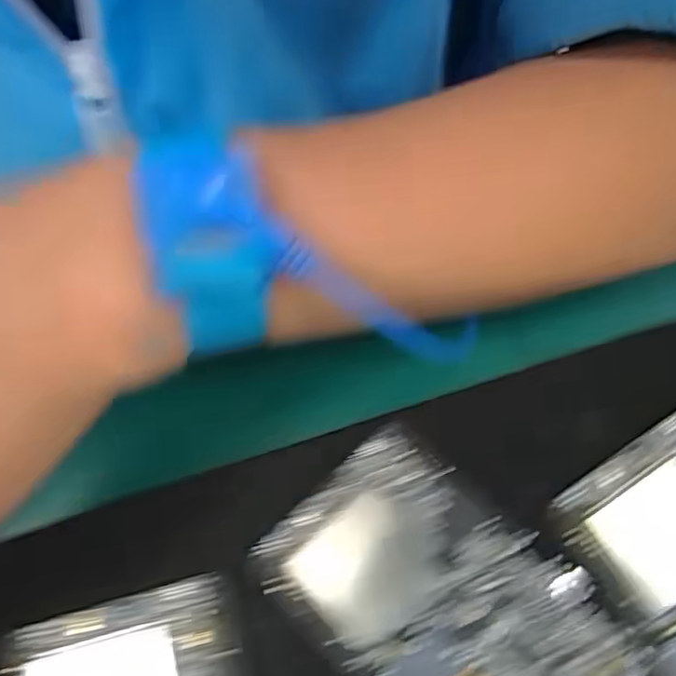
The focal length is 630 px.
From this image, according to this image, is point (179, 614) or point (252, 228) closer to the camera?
point (252, 228)

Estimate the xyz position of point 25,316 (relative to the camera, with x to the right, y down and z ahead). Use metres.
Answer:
(-0.071, -0.004, 0.161)

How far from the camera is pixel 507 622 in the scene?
0.20 m

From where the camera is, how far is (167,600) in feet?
0.74

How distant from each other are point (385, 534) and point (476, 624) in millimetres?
44

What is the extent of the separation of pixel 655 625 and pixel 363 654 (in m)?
0.10

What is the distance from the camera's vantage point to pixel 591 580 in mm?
201

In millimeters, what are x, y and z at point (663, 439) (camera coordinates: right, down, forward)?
(122, 38, 215)

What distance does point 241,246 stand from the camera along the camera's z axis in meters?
0.16

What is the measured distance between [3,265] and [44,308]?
0.01m

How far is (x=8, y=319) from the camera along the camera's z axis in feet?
0.53

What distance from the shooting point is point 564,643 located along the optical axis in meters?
0.20

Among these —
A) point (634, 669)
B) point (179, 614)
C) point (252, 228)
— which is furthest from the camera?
point (179, 614)

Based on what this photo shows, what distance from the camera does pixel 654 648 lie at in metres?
0.19

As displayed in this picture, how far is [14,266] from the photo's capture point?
161 mm

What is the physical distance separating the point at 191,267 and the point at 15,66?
0.257ft

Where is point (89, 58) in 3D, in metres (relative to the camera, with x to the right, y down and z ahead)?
(-0.059, -0.068, 0.174)

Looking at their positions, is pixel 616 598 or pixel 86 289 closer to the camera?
pixel 86 289

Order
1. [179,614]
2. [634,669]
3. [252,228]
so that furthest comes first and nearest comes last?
[179,614], [634,669], [252,228]

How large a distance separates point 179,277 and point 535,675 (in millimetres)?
169

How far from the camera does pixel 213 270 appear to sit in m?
0.16

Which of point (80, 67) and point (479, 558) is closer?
point (80, 67)

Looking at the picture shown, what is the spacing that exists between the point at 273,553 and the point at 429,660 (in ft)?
0.22
